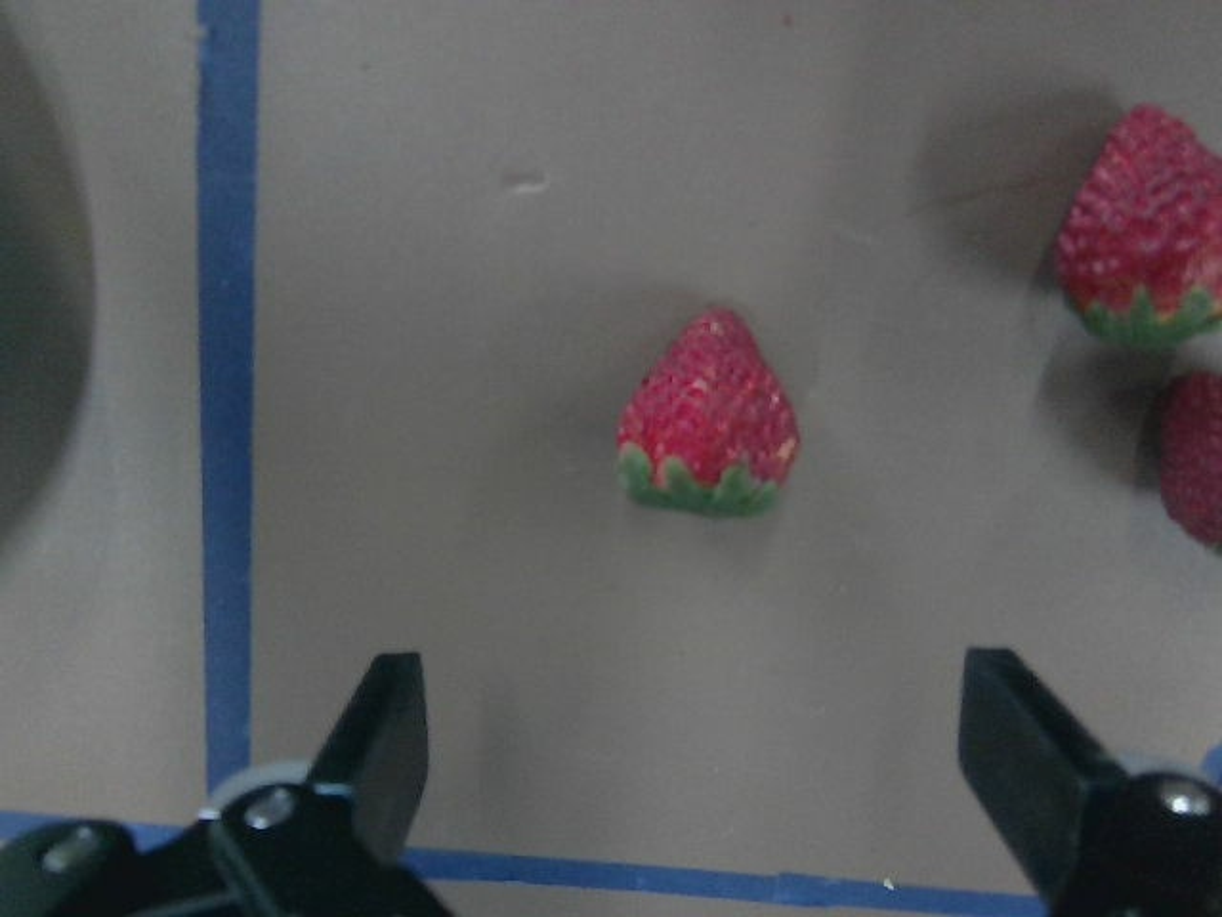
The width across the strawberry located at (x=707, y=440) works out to 2.9cm.
